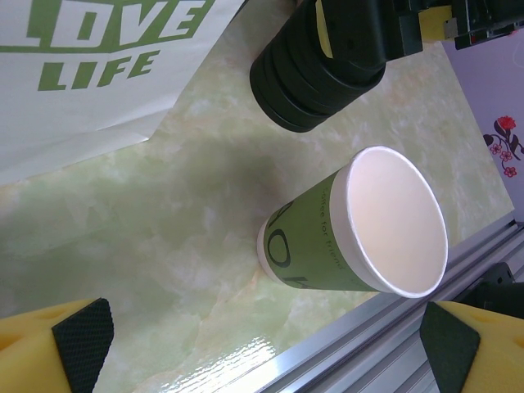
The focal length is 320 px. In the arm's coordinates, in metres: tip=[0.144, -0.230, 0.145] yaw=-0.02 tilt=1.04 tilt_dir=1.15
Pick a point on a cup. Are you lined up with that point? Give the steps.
Cup: pixel (346, 229)
Going straight down, the gripper lands at: (147, 314)
Gap right in the image ≈ 0.063 m
Gap up in the image ≈ 0.038 m
Image right, in the arm's axes = (cos(yaw), sin(yaw)) = (cos(-0.02), sin(-0.02)) = (1.000, -0.020)
Image up, in the arm's axes = (-sin(yaw), cos(yaw)) = (0.020, 1.000)
Move = gap right * image right + gap up * image up = 0.063 * (1.000, -0.020) + 0.038 * (0.020, 1.000) = (0.064, 0.037) m
Target = tip + move = (0.144, -0.230) + (0.064, 0.037) = (0.208, -0.193) m
Distance to move = sqrt(0.064^2 + 0.037^2) = 0.074 m
Lined up (within 0.02 m)? 0.074 >= 0.02, so no
